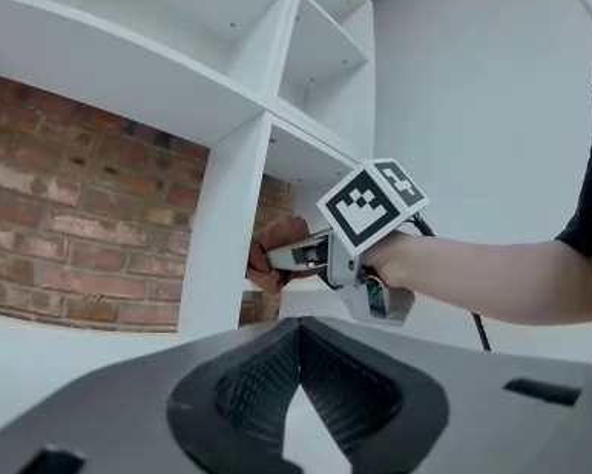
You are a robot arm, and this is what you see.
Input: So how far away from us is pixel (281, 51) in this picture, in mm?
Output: about 314mm
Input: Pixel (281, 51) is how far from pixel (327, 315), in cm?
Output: about 53.5cm
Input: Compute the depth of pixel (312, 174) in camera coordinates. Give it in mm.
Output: about 527mm
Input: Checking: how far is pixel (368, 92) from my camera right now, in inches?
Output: about 19.9in
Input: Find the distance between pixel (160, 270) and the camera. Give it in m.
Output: about 0.504m
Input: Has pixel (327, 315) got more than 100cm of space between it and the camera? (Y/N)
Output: N
